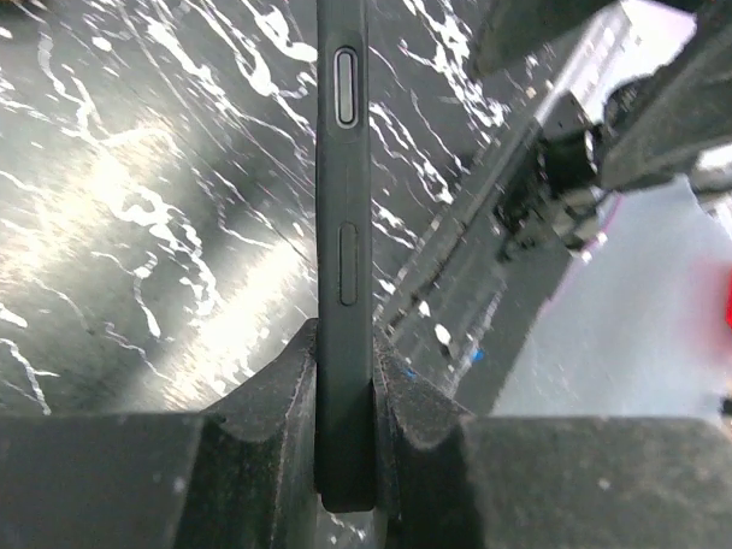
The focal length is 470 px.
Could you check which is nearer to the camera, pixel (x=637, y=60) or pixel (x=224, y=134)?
pixel (x=224, y=134)
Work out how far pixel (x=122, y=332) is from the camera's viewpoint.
0.269 m
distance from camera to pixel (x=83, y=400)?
0.255 m
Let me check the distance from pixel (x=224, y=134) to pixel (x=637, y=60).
0.587 m
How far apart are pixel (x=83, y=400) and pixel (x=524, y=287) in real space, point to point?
0.380 m
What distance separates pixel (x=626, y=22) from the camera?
0.625 m
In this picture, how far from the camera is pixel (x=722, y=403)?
0.676 m
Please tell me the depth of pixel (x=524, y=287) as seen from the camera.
0.465 m
